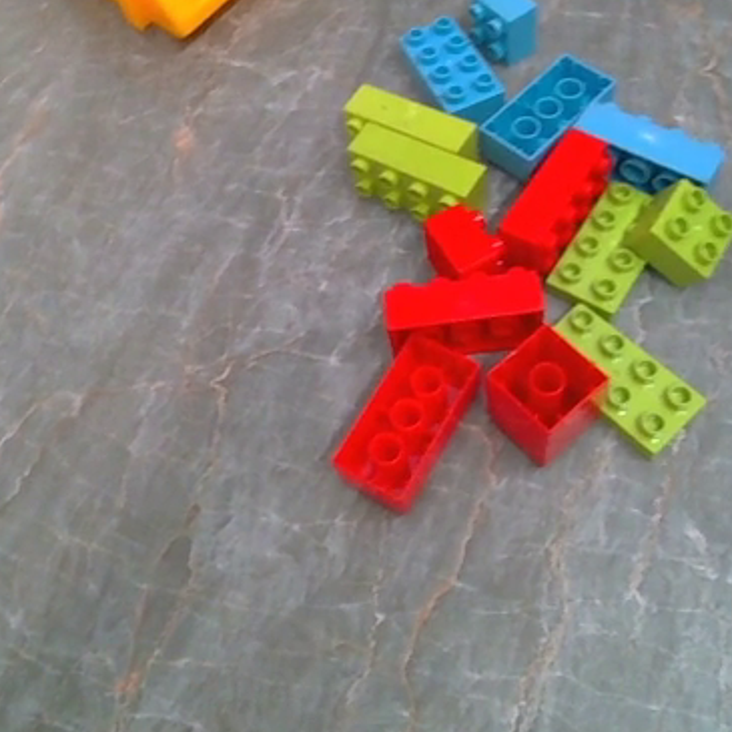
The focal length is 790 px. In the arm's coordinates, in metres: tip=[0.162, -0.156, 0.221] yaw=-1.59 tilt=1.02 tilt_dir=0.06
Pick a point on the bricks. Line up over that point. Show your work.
Bricks: pixel (558, 195)
Spot straight below the gripper: (439, 701)
Error right in the image ~ 0.065 m
Error up in the image ~ 0.190 m
Image right, in the arm's axes = (cos(yaw), sin(yaw)) = (cos(-1.59), sin(-1.59)) = (-0.019, -1.000)
Image up, in the arm's axes = (-sin(yaw), cos(yaw)) = (1.000, -0.019)
Move = error right * image right + error up * image up = 0.065 * (-0.019, -1.000) + 0.190 * (1.000, -0.019) = (0.189, -0.069) m
Target = tip + move = (0.162, -0.156) + (0.189, -0.069) = (0.351, -0.225) m
Length of the move = sqrt(0.189**2 + (-0.069)**2) = 0.201 m
Already lined up (within 0.02 m)? 0.201 >= 0.02, so no
